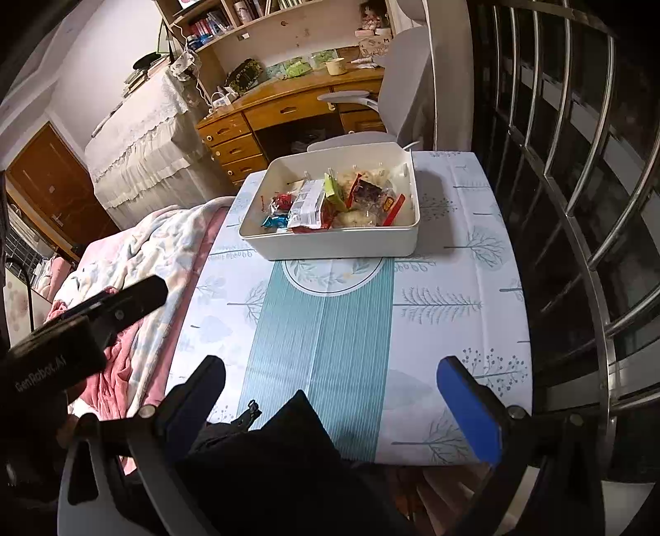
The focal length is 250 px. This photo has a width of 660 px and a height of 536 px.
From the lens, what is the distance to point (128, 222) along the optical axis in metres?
1.807

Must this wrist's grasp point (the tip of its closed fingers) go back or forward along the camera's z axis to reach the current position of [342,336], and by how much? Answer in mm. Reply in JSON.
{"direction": "forward", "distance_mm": 261}

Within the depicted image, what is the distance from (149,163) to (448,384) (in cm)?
196.1

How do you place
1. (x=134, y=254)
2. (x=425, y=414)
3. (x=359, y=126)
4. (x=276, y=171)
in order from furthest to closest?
(x=359, y=126) → (x=134, y=254) → (x=276, y=171) → (x=425, y=414)

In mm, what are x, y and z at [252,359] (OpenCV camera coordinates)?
(-137, 131, 410)

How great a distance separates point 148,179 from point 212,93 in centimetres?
76.8

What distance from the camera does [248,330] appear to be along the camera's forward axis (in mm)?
439

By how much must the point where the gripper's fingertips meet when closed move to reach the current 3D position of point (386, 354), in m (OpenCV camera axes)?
(0.081, 0.068, 0.230)

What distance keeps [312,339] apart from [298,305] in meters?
0.069

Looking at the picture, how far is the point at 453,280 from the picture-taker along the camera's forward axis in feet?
1.261

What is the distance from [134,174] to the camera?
4.379ft

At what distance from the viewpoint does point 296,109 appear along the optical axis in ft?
3.422

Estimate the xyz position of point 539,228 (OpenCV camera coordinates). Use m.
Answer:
(0.484, -0.129, 0.429)

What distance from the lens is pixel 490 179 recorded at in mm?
722

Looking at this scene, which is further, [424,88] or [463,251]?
[424,88]

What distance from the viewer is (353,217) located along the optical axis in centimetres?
38.0

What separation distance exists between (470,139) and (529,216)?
0.302 meters

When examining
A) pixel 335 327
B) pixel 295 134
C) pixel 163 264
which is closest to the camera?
pixel 335 327

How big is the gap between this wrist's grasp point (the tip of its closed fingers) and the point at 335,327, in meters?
0.274

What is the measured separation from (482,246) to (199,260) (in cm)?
82.4

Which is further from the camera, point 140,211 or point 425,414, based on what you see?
point 140,211

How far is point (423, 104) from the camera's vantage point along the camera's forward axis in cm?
53.5

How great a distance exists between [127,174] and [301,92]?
1.477 m

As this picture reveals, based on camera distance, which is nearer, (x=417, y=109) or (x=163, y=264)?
(x=417, y=109)

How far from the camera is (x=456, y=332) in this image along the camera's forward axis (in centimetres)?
34.4

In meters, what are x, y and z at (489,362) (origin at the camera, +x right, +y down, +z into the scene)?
(0.234, 0.115, 0.307)

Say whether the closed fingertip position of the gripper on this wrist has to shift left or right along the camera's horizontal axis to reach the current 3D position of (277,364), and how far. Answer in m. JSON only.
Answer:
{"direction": "left", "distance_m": 0.088}
